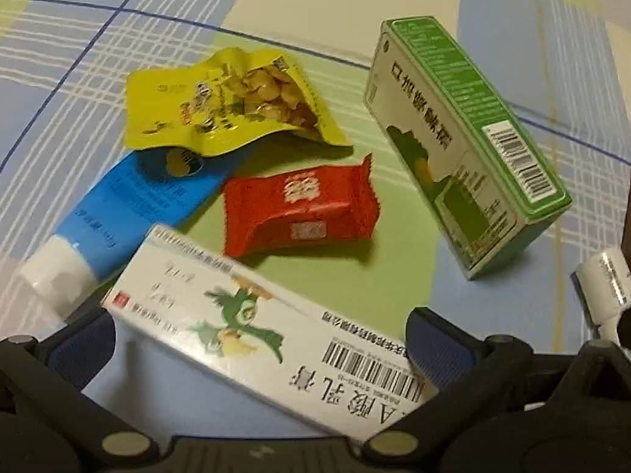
To centre the blue tube in view, should the wrist camera pan left or right? Answer: left
A scan reads the image's pixels row by row starting from the bottom. Which does it reach first, the blue tube or the yellow pouch? Answer: the blue tube
Which vertical edge of the picture, right or left, is nearest to the blue tube? Answer: left
